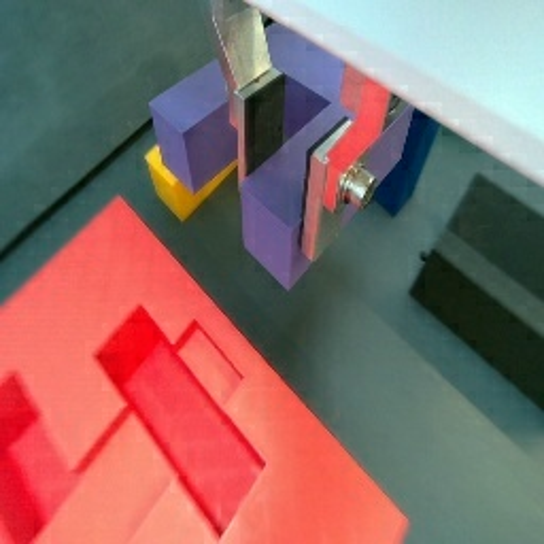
Query: At what distance from the camera does point <364, 353> appear?
Result: 243 millimetres.
Query: From the camera's point of view, is point <202, 394> more than 500 millimetres away? Yes or no?
Result: No.
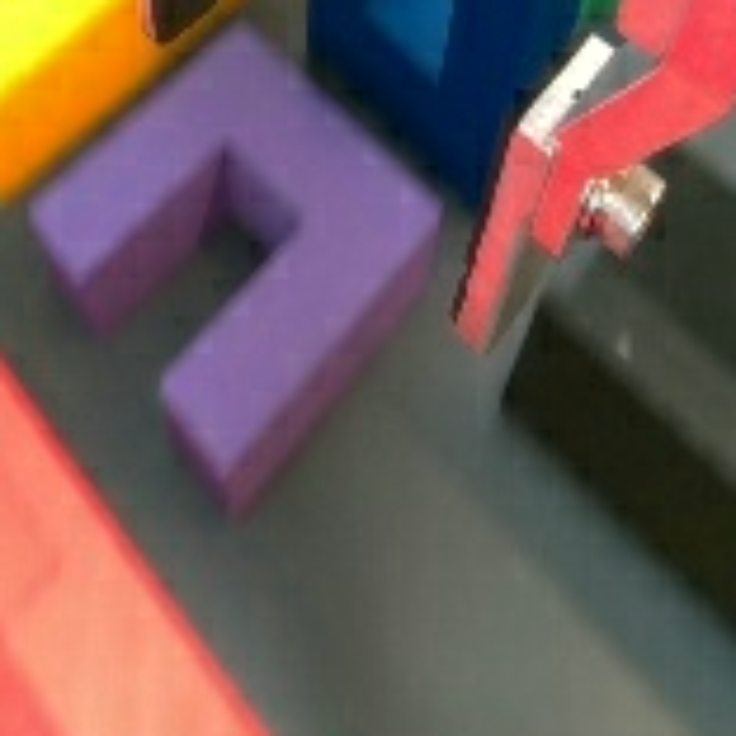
Query: At what distance from the camera does point <677, 606> appear?
Result: 240 millimetres.
Query: From the camera's point of view, is point <653, 342> more than 120 millimetres away? Yes or no?
Result: Yes.
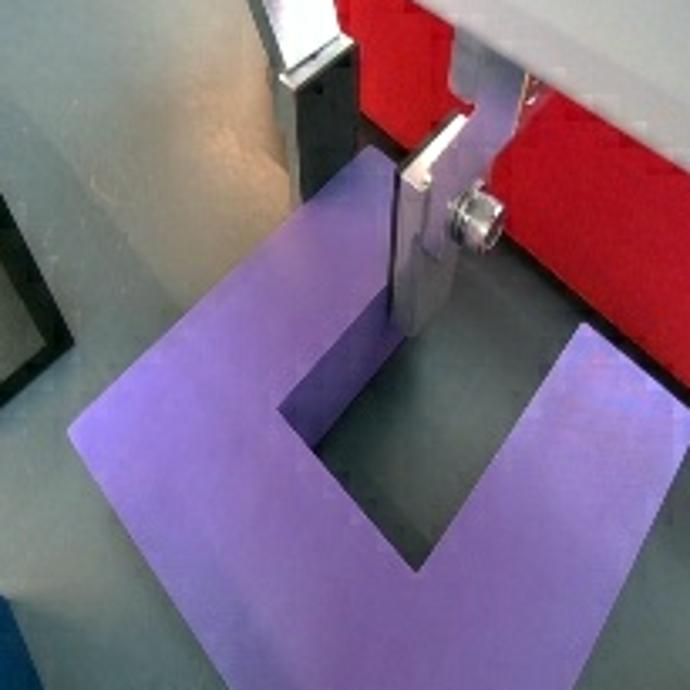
Query: At what distance from the camera does point <95, 684> appear?
Result: 118 millimetres.
Query: From the camera's point of view, is point <631, 186> more than 300 millimetres away? Yes or no?
Result: No.
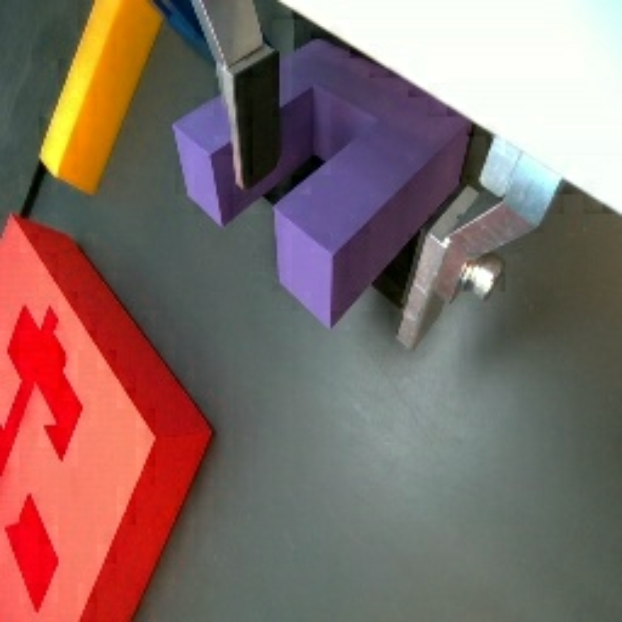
Query: At what distance from the camera does point <397, 453> appear?
Result: 204 millimetres.
Query: From the camera's point of view, is point <151, 358> more than 140 millimetres away? Yes or no?
Result: Yes.
